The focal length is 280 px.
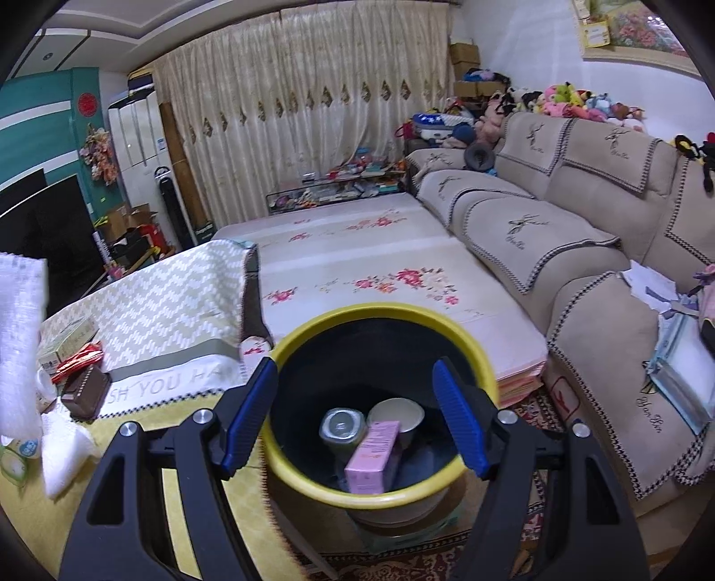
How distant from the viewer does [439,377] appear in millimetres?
106

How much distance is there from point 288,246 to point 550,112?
197.9 cm

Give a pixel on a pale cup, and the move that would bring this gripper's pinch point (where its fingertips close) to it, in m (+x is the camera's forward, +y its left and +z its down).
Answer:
(398, 414), offset (0.245, -0.064, 0.142)

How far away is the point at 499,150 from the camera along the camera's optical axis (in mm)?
1624

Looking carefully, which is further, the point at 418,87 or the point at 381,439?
the point at 418,87

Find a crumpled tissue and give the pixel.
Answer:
(63, 452)

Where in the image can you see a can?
(342, 427)

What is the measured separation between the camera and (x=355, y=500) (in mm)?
153

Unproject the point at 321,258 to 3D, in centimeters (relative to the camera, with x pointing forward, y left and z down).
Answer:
(150.9, 18.0, -19.4)

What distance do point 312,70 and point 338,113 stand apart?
0.53m

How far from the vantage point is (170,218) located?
196.1 cm

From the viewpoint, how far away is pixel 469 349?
257 millimetres

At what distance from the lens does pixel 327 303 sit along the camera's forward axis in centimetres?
115.7

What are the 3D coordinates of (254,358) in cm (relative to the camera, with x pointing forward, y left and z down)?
(91.8, 35.9, 23.3)

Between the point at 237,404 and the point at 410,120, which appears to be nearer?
the point at 237,404

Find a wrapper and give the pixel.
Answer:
(78, 360)

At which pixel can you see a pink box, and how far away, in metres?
(373, 461), 0.255 metres

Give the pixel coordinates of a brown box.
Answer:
(85,393)

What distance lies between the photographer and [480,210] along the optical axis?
3.765 ft

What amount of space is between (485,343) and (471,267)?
19.64 inches

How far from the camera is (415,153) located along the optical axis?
1891 millimetres

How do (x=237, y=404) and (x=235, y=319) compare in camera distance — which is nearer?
(x=237, y=404)

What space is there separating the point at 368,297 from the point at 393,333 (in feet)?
2.69
